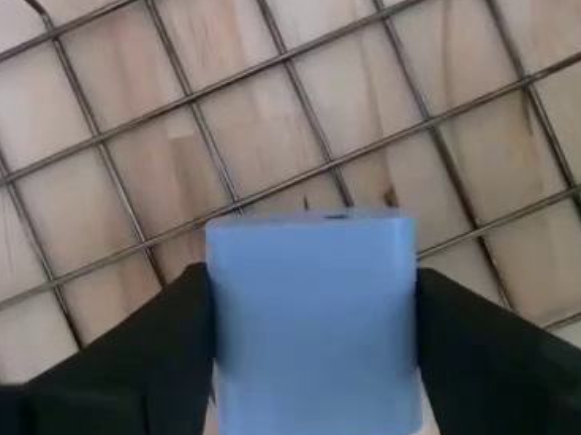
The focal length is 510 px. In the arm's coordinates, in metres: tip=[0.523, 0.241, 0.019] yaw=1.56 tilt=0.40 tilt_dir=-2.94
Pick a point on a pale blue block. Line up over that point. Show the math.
Pale blue block: pixel (314, 317)
Going straight down, the gripper lands at: (320, 294)
Error right in the picture ≈ -0.001 m
Error up in the picture ≈ -0.002 m
Picture right, in the arm's axes = (cos(yaw), sin(yaw)) = (cos(1.56), sin(1.56)) = (0.011, 1.000)
Picture up, in the arm's axes = (-sin(yaw), cos(yaw)) = (-1.000, 0.011)
Move = error right · picture right + error up · picture up = -0.001 · (0.011, 1.000) + (-0.002) · (-1.000, 0.011) = (0.002, -0.001) m
New position = tip + move = (0.523, 0.241) + (0.002, -0.001) = (0.525, 0.240) m
Distance to move = √(0.002² + (-0.001)²) = 0.002 m
Lined up already (within 0.02 m)? 0.002 < 0.02, so yes
